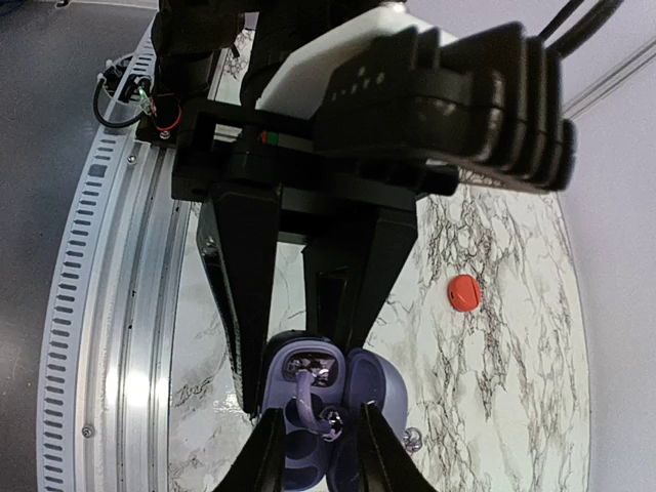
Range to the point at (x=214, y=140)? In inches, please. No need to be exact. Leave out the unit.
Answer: 4
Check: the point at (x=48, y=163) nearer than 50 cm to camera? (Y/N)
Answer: Y
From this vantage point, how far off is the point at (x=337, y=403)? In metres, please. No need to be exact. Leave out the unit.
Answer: 0.11
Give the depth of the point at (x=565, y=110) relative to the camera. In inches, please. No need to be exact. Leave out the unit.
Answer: 26
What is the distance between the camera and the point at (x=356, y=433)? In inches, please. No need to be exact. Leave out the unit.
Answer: 4
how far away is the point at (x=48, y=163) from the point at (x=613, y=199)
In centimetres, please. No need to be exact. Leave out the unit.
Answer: 93
